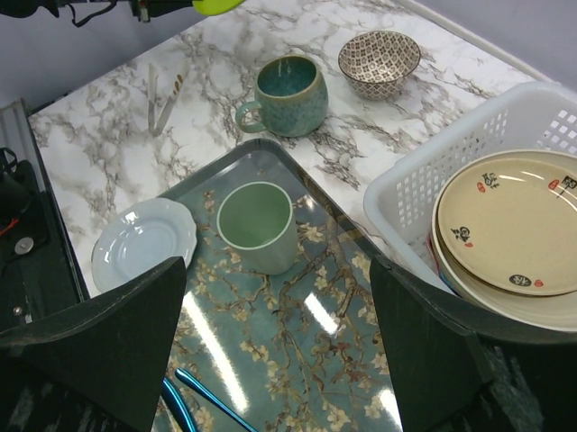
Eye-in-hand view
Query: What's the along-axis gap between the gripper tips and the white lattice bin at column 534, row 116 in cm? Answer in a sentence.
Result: Along where the gripper points, the separation between its tips and the white lattice bin is 26.0 centimeters.
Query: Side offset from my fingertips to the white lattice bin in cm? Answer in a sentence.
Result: The side offset from the fingertips to the white lattice bin works out to 28.4 centimeters to the right.
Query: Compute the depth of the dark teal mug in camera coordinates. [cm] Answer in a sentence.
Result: Relative to the camera, the dark teal mug sits at a depth of 46.9 centimeters.
